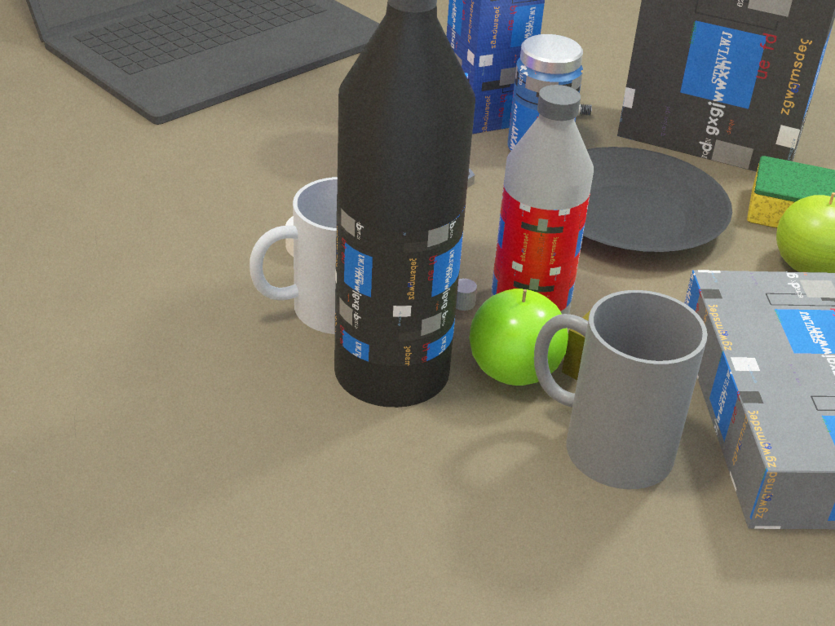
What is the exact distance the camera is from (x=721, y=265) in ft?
3.431

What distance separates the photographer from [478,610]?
740 mm

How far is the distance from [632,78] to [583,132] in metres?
0.076

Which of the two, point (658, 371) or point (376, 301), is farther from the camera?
point (376, 301)

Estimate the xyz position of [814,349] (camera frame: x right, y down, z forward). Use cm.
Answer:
(28.8, 2.6, 87.2)

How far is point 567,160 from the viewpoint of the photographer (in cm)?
87.5

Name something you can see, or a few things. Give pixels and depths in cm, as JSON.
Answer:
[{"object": "mug", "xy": [626, 390], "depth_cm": 77.5}, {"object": "laptop", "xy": [196, 46], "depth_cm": 129.2}]

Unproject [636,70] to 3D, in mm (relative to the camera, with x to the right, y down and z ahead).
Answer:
(212, -235, 1166)

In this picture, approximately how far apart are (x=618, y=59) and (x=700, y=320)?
62.8 centimetres

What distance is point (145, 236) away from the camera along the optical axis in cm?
103.2

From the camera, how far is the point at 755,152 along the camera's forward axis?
3.815ft

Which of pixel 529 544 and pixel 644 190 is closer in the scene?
pixel 529 544

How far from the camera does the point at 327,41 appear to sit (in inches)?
52.02

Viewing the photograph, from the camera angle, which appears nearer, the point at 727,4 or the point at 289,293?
the point at 289,293

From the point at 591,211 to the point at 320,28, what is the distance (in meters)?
0.430

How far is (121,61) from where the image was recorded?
4.117ft

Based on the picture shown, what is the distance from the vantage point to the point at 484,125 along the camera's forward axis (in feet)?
3.937

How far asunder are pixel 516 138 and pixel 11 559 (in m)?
0.622
